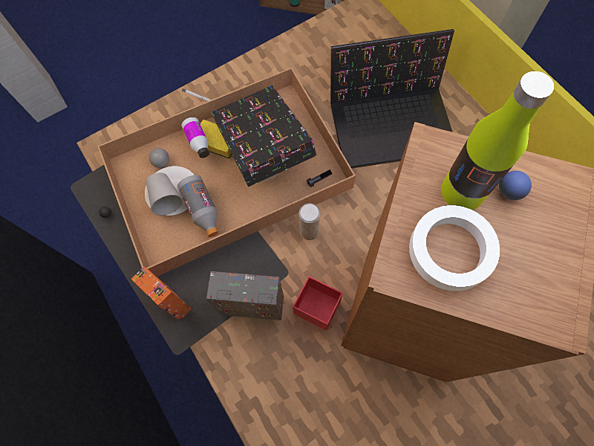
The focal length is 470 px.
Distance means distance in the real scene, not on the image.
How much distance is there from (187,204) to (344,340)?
53.8 cm

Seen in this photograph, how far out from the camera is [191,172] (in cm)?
134.2

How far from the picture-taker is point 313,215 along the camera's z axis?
3.805ft

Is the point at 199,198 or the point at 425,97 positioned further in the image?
the point at 425,97

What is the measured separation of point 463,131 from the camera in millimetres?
1389

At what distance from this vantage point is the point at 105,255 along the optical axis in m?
2.153

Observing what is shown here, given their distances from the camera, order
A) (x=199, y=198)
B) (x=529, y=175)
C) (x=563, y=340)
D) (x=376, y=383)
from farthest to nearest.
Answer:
(x=199, y=198)
(x=376, y=383)
(x=529, y=175)
(x=563, y=340)

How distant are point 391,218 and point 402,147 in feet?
2.524

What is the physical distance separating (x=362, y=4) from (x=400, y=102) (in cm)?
41.3

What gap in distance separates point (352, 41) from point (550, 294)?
115.5 centimetres

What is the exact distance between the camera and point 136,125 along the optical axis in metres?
1.430

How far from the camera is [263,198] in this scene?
1.324 meters

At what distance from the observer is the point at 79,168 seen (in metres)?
2.323

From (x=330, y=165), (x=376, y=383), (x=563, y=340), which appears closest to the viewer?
(x=563, y=340)

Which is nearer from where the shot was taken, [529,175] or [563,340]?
[563,340]

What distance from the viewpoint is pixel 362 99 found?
4.677 ft

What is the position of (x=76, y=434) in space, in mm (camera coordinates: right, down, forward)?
(-530, 507, 1135)

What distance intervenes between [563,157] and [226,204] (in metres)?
0.911

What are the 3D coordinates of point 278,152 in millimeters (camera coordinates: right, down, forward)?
(-44, -171, 1152)

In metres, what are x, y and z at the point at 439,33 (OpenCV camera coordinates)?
(0.382, -0.504, 1.262)

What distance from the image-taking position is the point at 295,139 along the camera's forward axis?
3.841 feet

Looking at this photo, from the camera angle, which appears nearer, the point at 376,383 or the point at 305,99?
the point at 376,383

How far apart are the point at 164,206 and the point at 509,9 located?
152.7 cm
